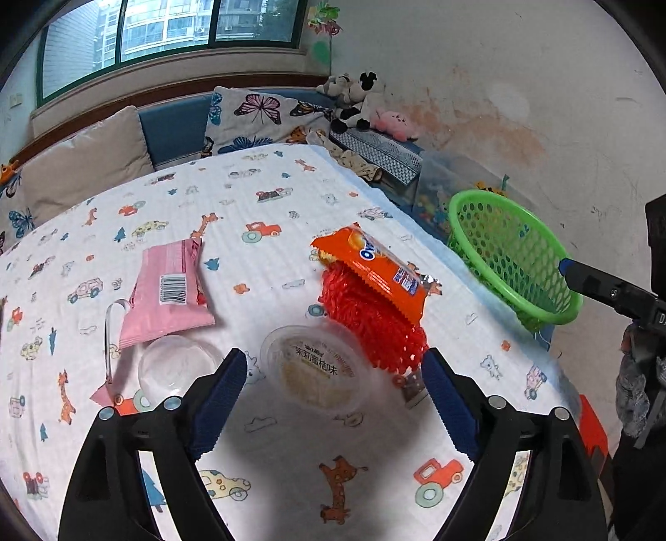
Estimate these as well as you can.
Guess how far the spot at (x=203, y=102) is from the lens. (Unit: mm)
784 millimetres
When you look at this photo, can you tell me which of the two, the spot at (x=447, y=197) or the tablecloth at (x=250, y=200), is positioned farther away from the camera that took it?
the spot at (x=447, y=197)
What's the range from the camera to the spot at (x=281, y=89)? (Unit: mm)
1002 millimetres
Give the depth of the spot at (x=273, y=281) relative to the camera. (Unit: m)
0.229 metres
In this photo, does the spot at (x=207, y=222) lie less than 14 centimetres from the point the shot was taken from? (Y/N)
N
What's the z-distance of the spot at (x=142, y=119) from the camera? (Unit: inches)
26.3 inches
